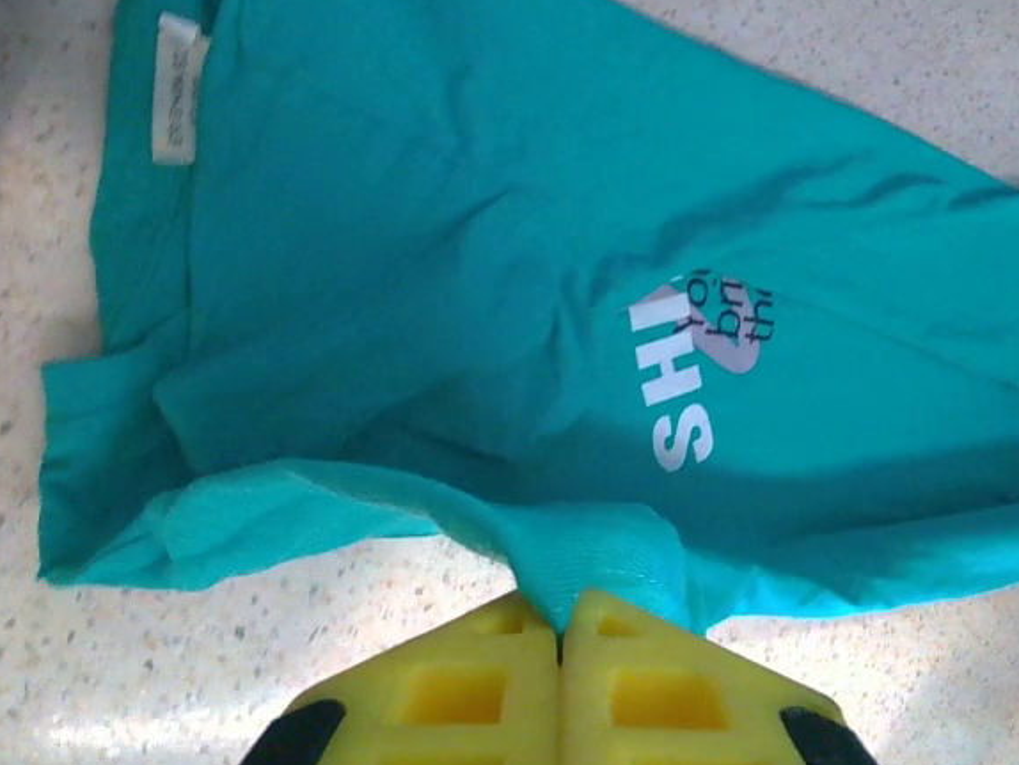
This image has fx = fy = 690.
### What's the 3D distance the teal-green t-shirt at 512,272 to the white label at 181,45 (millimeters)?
The 3D distance between the teal-green t-shirt at 512,272 and the white label at 181,45 comes to 131mm.

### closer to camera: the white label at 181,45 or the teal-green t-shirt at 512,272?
From the camera's viewpoint, the closer of the white label at 181,45 and the teal-green t-shirt at 512,272 is the white label.

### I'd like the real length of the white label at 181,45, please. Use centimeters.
Along its longest axis, the white label at 181,45 measures 4.6cm.

